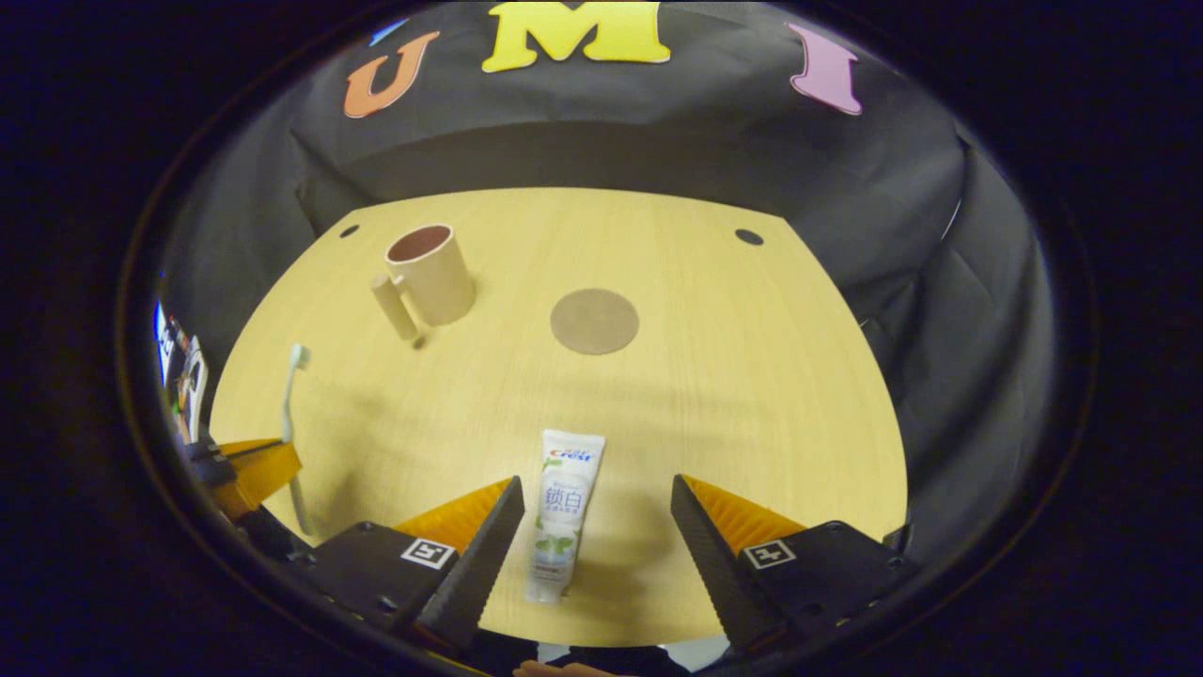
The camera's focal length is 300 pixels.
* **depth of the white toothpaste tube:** 16.8 centimetres
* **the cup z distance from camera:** 24.3 centimetres
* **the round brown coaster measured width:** 9.3 centimetres
